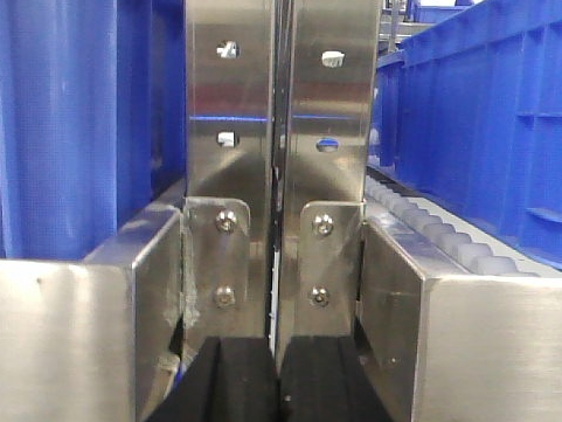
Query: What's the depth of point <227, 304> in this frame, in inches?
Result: 13.2
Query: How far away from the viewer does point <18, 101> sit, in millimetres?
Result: 243
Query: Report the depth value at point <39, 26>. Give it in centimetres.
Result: 23.8
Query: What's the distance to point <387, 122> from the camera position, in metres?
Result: 0.745
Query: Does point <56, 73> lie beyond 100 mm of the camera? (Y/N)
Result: Y
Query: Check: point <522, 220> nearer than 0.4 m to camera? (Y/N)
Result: Y
